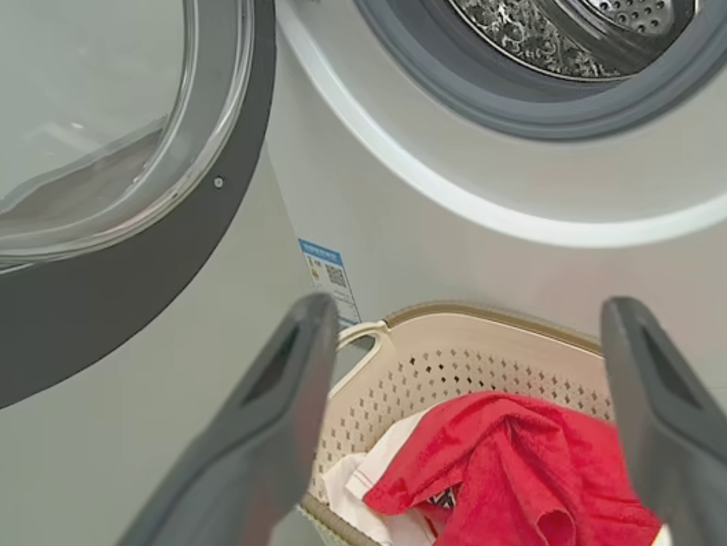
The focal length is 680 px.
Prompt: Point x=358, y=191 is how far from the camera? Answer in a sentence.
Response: The distance from the camera to point x=358, y=191 is 62.5 centimeters.

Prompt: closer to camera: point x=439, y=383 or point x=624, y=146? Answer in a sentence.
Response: For point x=439, y=383 versus point x=624, y=146, closer to the camera is point x=624, y=146.

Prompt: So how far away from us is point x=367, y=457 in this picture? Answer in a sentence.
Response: The camera's distance to point x=367, y=457 comes out to 59.1 centimeters.

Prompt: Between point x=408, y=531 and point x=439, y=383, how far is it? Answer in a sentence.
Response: Measured point to point, point x=439, y=383 and point x=408, y=531 are 14.2 centimeters apart.

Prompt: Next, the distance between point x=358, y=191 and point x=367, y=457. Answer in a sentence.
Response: The segment joining point x=358, y=191 and point x=367, y=457 has a length of 23.7 centimeters.

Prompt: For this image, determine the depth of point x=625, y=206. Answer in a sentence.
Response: Measured from the camera, point x=625, y=206 is 47.3 centimeters away.

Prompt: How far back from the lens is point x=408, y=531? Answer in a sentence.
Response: The range from the camera to point x=408, y=531 is 53.6 centimeters.

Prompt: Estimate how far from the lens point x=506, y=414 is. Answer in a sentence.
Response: From the lens, point x=506, y=414 is about 50.3 centimeters away.

